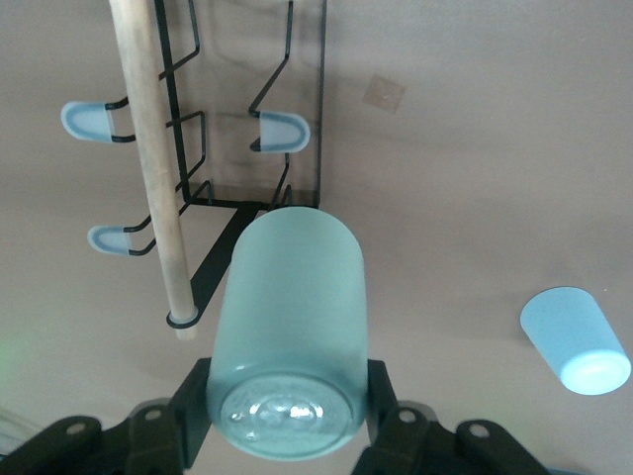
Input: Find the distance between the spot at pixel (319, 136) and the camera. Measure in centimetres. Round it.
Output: 34 cm.
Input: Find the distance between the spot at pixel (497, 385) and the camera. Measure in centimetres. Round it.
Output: 47 cm.
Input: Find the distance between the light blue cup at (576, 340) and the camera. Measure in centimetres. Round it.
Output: 34 cm.
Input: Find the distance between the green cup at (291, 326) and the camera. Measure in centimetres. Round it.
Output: 14 cm.
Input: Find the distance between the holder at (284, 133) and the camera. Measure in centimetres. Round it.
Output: 19 cm.
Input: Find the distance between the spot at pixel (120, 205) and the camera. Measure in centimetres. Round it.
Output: 39 cm.
